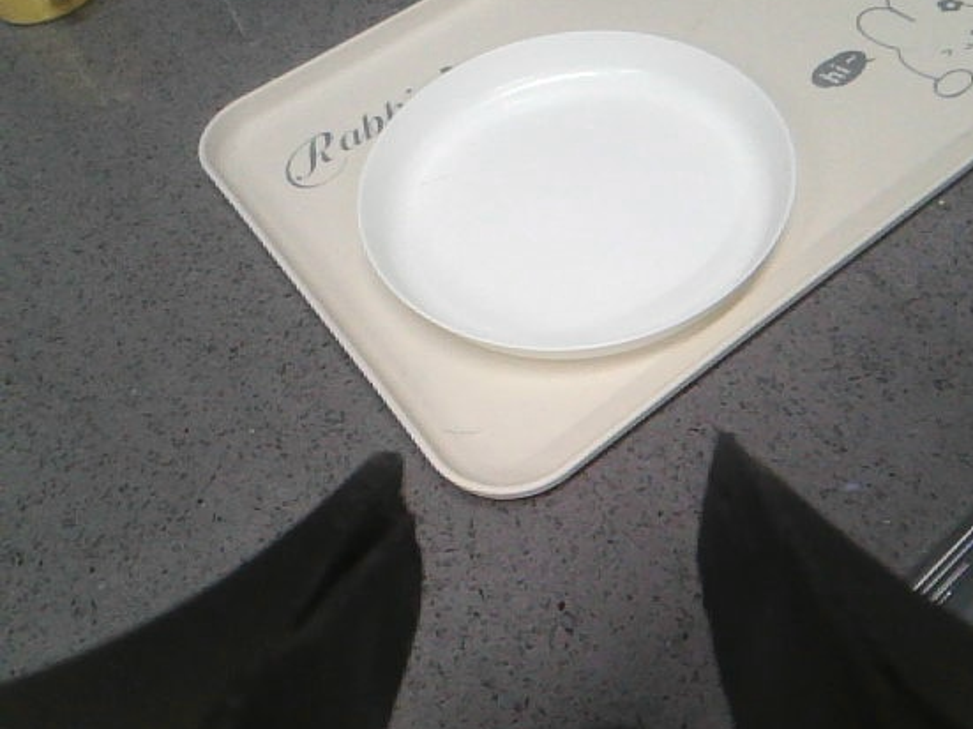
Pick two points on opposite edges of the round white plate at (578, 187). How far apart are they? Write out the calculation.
Real span ≈ 18.0 cm
Edge pixels: (359, 194), (791, 194)
Apparent span = 791 - 359 = 432 px
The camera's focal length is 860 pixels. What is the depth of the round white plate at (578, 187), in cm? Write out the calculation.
Distance from the camera = focal length * real span / apparent span = 860 * 18.0 / 432 = 35.8 cm
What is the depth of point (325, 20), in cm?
48.3
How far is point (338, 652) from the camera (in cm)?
8.4
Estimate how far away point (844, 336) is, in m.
0.322
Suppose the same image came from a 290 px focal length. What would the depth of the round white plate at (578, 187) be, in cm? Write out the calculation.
Distance from the camera = focal length * real span / apparent span = 290 * 18.0 / 432 = 12.1 cm
